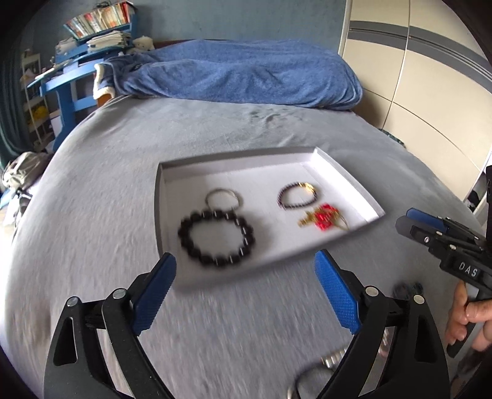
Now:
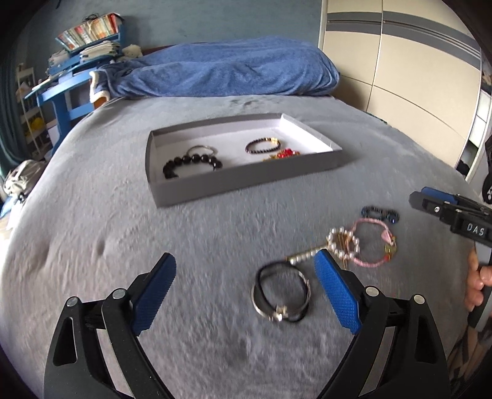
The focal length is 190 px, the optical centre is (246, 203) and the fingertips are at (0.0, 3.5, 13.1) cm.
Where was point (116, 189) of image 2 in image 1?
[119, 250]
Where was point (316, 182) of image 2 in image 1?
[354, 254]
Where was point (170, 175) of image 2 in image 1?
[187, 243]
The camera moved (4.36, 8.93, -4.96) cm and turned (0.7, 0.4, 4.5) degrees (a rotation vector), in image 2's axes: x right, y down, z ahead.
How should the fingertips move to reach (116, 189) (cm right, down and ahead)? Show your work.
Match in image 1: (119, 250)
Lens distortion: too large to triangulate
Estimated depth ≈ 23.1 cm
Right of the camera ≈ -19.0 cm
Down from the camera ≈ -2.0 cm
From the fingertips = (right, down, depth) - fingertips = (-19.0, -2.0, 23.1) - (0.0, 3.5, 13.1) = (-19.0, -5.5, 10.0) cm
Between the fingers? no
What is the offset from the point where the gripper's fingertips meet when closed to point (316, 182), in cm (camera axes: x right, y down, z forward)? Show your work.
Match in image 1: (354, 254)
Lens distortion: too large to triangulate
Estimated depth ≈ 26.5 cm
Right of the camera ≈ 10.4 cm
Down from the camera ≈ -3.1 cm
From the fingertips = (right, down, depth) - fingertips = (10.4, -3.1, 26.5) - (0.0, 3.5, 13.1) = (10.4, -6.6, 13.4) cm
Between the fingers? no
